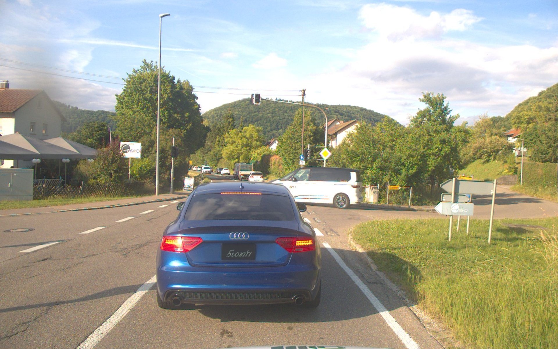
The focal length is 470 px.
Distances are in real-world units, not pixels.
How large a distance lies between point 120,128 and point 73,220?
134 ft

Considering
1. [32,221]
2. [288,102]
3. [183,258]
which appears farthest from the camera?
[288,102]

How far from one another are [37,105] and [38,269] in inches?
1943

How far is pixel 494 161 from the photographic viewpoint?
65762 millimetres

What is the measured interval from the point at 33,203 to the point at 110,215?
5785 millimetres

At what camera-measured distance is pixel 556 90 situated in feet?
150

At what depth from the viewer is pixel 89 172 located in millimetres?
30639

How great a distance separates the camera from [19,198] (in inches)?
898

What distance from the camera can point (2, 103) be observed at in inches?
1943

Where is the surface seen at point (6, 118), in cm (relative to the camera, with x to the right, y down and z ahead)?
(-2817, -511, 4770)

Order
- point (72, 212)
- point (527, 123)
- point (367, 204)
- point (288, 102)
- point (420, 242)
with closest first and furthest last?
1. point (420, 242)
2. point (72, 212)
3. point (367, 204)
4. point (288, 102)
5. point (527, 123)

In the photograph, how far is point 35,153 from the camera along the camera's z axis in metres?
28.3

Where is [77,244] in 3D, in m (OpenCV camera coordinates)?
(-4.50, 1.52, 10.25)

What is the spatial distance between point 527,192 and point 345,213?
28.9 m

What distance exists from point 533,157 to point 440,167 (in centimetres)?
2473

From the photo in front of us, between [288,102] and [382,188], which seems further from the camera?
[288,102]

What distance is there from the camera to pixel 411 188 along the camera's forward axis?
27718mm

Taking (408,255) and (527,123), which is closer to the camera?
(408,255)

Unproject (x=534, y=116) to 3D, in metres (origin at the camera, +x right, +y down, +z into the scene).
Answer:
(35.28, -7.36, 66.02)

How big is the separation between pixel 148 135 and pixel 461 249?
4861 centimetres

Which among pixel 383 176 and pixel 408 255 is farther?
pixel 383 176

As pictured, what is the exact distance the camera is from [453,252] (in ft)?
31.1

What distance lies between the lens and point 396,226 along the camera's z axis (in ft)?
42.1
